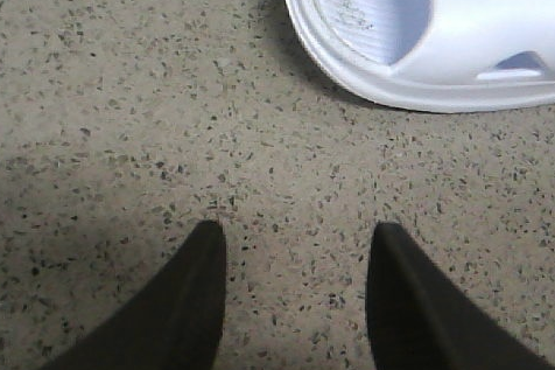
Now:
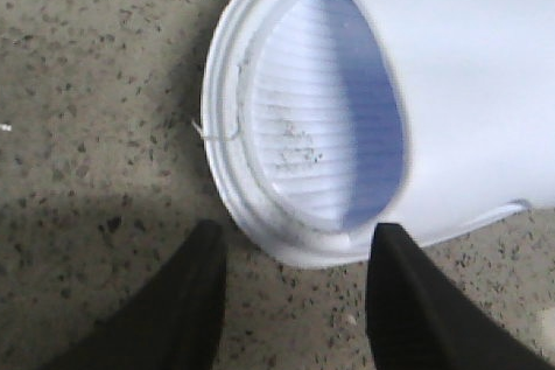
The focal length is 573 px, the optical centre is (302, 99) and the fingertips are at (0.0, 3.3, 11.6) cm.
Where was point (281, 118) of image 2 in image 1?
out of view
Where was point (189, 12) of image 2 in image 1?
out of view
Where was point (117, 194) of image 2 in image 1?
[226, 44]
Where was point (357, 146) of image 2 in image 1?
[399, 22]
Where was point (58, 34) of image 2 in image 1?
out of view
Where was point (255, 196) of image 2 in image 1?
[318, 23]
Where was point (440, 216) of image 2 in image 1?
[460, 52]
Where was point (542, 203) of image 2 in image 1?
[552, 60]
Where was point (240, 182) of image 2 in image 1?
[308, 15]
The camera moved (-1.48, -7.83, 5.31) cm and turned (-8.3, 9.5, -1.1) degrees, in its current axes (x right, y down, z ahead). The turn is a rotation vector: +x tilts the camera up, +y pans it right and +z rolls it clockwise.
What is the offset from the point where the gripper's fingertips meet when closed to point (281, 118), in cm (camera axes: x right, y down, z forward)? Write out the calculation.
In image 1: out of view, so can't triangulate
Depth by eye: about 16.1 cm
Right of the camera = (x - centre x) * depth / focal length = (281 - 302) * 16.1 / 573 = -0.6 cm
Down from the camera = (y - centre y) * depth / focal length = (118 - 99) * 16.1 / 573 = 0.5 cm
Offset = (right, down, depth) - fingertips = (-0.6, 0.5, 16.1) - (0.0, 3.3, 11.6) = (-0.6, -2.8, 4.5) cm
Would the fingertips close on that exact spot? no
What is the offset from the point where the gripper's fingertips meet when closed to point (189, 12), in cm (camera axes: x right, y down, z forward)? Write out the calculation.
In image 1: out of view, so can't triangulate
Depth by eye: about 18.2 cm
Right of the camera = (x - centre x) * depth / focal length = (189 - 302) * 18.2 / 573 = -3.6 cm
Down from the camera = (y - centre y) * depth / focal length = (12 - 99) * 18.2 / 573 = -2.8 cm
Offset = (right, down, depth) - fingertips = (-3.6, -2.8, 18.2) - (0.0, 3.3, 11.6) = (-3.6, -6.1, 6.6) cm
Would the fingertips close on that exact spot? no
